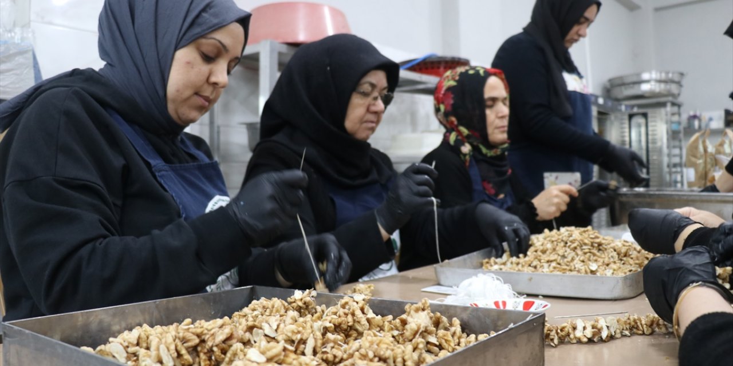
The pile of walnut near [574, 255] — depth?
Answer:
1.9 m
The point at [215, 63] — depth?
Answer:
1.8 m
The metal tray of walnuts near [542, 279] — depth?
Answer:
1.7 m
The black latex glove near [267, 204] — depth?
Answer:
1.6 m
